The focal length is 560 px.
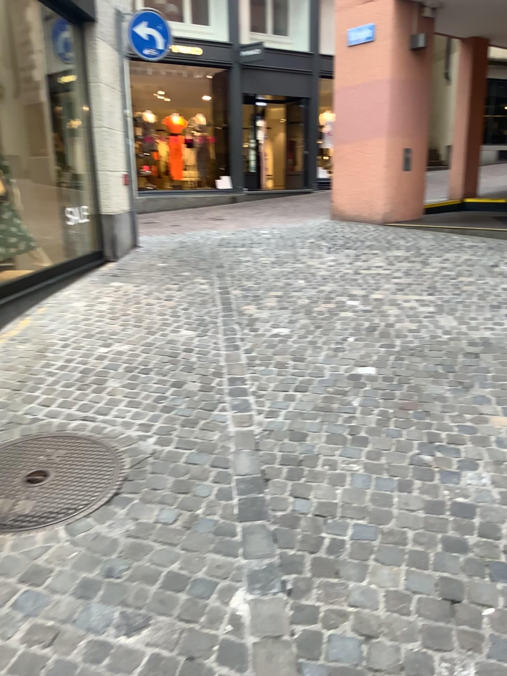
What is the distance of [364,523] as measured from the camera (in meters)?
2.13

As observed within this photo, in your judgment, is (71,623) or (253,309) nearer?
(71,623)

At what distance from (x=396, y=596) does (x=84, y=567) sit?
3.45ft

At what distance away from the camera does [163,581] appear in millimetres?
1886

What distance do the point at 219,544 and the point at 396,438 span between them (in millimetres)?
1045

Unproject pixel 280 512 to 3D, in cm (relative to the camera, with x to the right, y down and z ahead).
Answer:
(11, 72, 222)

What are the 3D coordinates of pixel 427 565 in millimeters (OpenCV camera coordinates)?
(596, 797, 1907)

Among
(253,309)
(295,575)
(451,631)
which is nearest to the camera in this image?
(451,631)

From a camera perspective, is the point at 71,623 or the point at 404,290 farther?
the point at 404,290

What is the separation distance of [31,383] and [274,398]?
1446 mm

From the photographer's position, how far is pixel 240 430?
2.82 m

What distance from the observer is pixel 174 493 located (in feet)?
7.68

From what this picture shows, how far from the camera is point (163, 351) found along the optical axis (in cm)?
376

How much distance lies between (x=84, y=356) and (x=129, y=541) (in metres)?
1.82

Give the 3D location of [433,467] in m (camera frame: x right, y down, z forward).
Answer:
(0.78, 0.59, 2.43)

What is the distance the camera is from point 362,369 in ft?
11.2

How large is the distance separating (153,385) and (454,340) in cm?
201

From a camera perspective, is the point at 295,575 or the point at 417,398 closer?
the point at 295,575

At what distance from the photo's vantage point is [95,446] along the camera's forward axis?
8.84 ft

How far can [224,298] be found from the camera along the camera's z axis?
16.0 ft

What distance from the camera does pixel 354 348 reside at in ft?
12.2

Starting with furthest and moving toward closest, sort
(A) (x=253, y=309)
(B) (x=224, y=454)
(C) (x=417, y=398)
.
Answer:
(A) (x=253, y=309) → (C) (x=417, y=398) → (B) (x=224, y=454)

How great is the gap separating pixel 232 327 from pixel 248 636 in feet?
8.84
